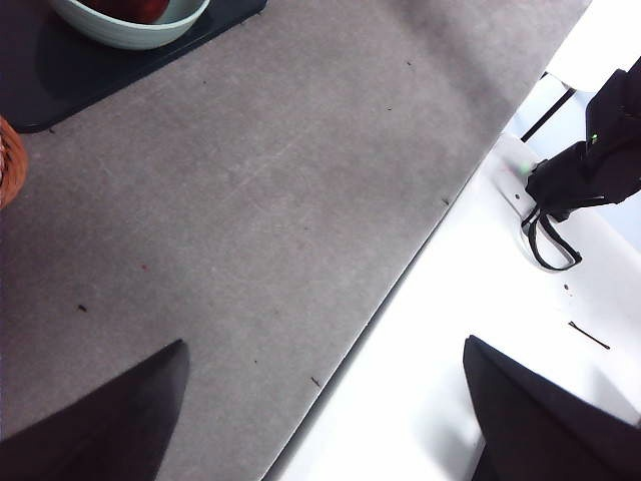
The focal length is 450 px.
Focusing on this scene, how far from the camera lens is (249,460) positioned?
0.943 feet

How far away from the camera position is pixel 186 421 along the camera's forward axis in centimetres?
27.9

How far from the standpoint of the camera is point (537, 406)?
0.279 ft

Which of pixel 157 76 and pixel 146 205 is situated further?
pixel 157 76

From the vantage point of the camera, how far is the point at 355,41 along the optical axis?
0.465 metres

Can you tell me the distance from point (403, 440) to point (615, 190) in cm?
28.7

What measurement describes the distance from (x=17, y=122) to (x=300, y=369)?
246 millimetres

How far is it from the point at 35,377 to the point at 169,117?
19.6 centimetres

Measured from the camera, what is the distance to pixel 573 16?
2.297ft

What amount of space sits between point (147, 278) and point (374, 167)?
219mm

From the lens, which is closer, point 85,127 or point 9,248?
point 9,248

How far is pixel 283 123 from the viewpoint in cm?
38.9

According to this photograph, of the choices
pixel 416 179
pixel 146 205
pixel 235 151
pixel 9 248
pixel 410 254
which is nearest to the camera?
pixel 9 248

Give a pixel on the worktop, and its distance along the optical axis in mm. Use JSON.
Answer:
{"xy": [261, 200], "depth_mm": 354}

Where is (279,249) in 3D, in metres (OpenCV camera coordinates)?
(-0.037, 0.006, 0.347)

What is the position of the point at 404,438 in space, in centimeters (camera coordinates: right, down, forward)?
(5.6, 14.6, 33.7)

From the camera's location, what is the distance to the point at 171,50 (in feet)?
1.176

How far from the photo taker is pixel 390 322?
1.206 feet
